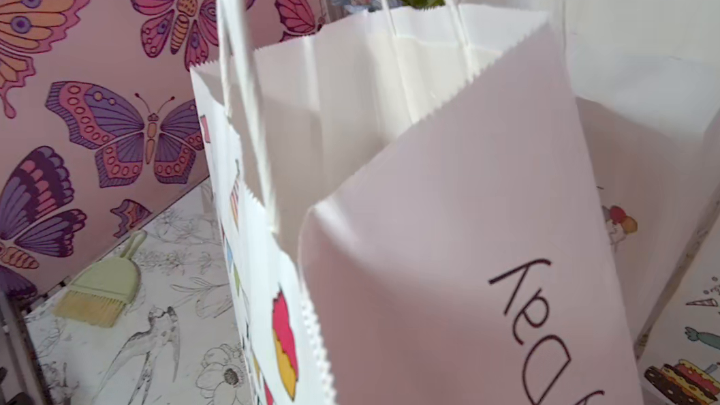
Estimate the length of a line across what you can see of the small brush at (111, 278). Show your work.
Physical span ≈ 14.8 cm
Opposite edges: (79, 320), (145, 236)
Span in pixels = √((145 − 79)² + (320 − 236)²) = 107 px
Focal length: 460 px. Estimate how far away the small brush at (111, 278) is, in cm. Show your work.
Distance from the camera = focal length × physical span ÷ span in pixels = 460 × 14.8 ÷ 107 = 63.6 cm
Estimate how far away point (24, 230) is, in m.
0.701
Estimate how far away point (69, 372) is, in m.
0.594
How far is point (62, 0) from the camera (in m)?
0.596
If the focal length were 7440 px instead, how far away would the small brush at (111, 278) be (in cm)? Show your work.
Distance from the camera = focal length × physical span ÷ span in pixels = 7440 × 14.8 ÷ 107 = 1029.1 cm
